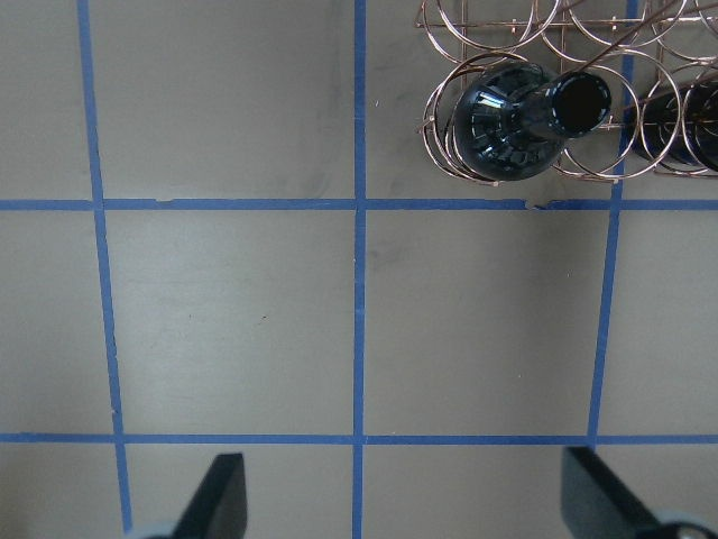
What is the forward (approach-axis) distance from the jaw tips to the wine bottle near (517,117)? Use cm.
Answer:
12.5
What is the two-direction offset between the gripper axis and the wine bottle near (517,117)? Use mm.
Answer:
right by 70, up by 128
